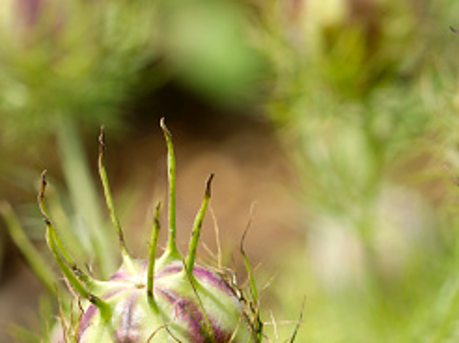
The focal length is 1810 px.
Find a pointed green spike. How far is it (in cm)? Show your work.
Position in the image: (170, 192)
Edges: (163, 120), (172, 258)
Size in pixels = √((172 - 163)² + (258 - 120)²) = 138 px
Physical size ≈ 1.9 cm
Distance = focal length · physical size / size in pixels = 1810 · 1.9 / 138 = 24.9 cm
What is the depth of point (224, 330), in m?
0.244
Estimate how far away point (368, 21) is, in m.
0.360
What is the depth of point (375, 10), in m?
0.359
